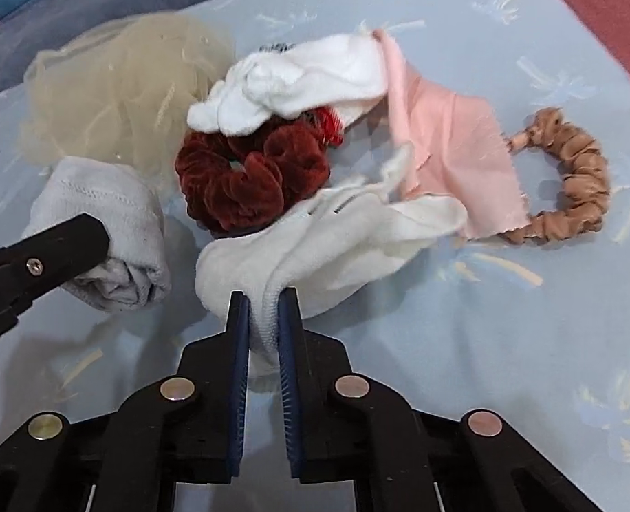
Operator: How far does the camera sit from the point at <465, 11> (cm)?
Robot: 25.5 cm
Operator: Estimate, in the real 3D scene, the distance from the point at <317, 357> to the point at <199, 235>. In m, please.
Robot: 0.133 m
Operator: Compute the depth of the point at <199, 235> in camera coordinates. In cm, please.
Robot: 21.0 cm
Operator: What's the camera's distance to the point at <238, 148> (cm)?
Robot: 19.6 cm
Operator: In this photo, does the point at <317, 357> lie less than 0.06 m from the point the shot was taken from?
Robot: no
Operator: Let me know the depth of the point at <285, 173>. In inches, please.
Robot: 7.1 in
